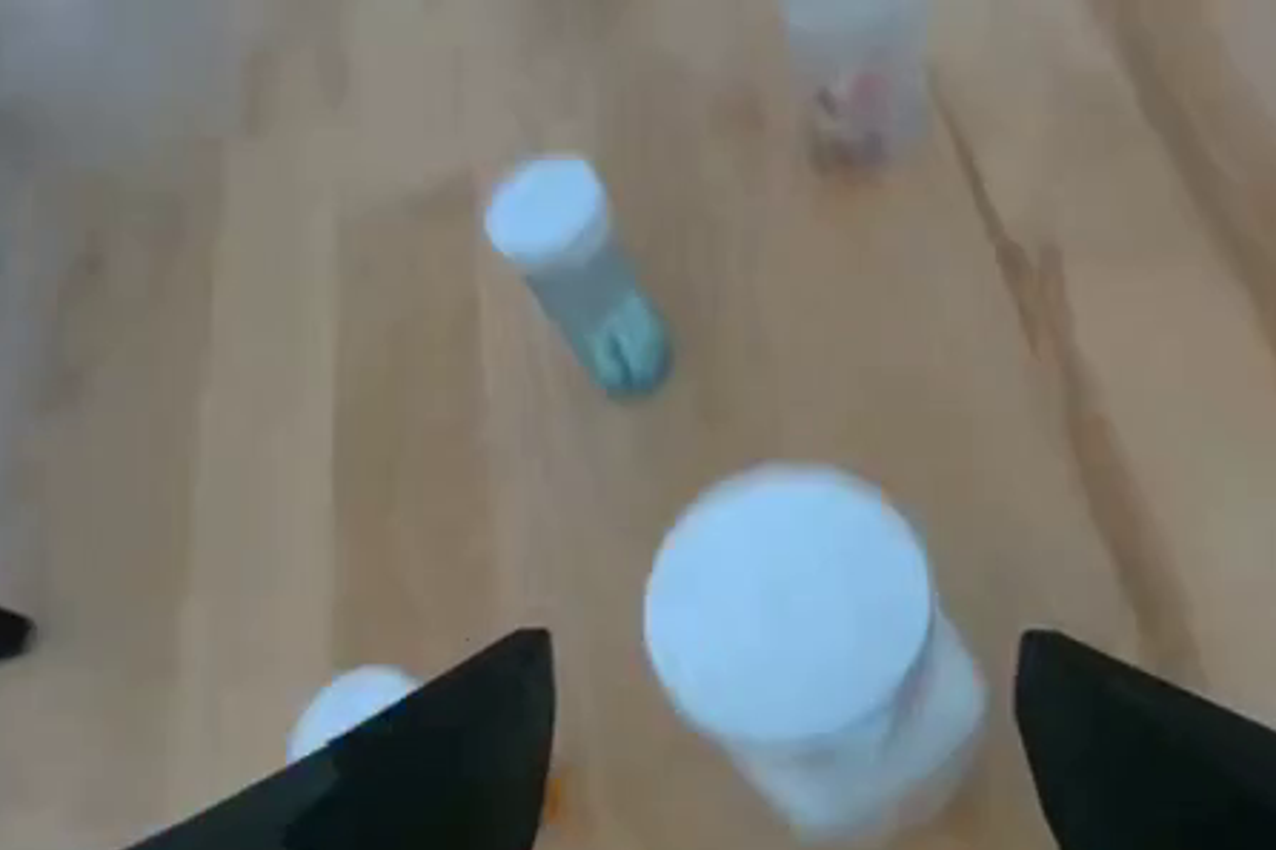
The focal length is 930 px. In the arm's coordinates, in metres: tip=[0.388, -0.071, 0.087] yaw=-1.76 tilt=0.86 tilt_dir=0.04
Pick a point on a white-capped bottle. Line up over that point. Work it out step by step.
White-capped bottle: at (811, 645)
Spot straight below the gripper: (799, 703)
Offset right in the picture ≈ 0.002 m
Offset up in the picture ≈ 0.007 m
Picture right, in the arm's axes = (cos(yaw), sin(yaw)) = (cos(-1.76), sin(-1.76)) = (-0.188, -0.982)
Picture up, in the arm's axes = (-sin(yaw), cos(yaw)) = (0.982, -0.188)
Move = offset right × picture right + offset up × picture up = 0.002 × (-0.188, -0.982) + 0.007 × (0.982, -0.188) = (0.006, -0.003) m
Goal = tip + move = (0.388, -0.071) + (0.006, -0.003) = (0.394, -0.074) m
Distance to move = √(0.006² + (-0.003)²) = 0.007 m
Lined up before the move (within 0.02 m)? 0.007 < 0.02, so yes
